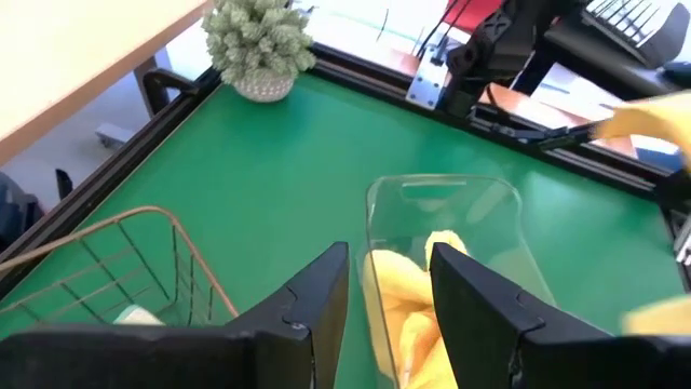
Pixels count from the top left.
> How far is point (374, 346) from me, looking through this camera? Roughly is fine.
Approx. 34 centimeters
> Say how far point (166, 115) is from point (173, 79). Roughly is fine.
Approx. 6 centimeters
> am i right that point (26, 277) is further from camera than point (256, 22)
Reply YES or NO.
NO
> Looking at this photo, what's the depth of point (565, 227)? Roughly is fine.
Approx. 49 centimeters
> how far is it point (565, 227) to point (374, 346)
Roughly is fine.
Approx. 34 centimeters
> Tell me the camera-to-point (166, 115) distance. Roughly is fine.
Approx. 47 centimeters
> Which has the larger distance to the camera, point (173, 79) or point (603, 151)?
Point (603, 151)
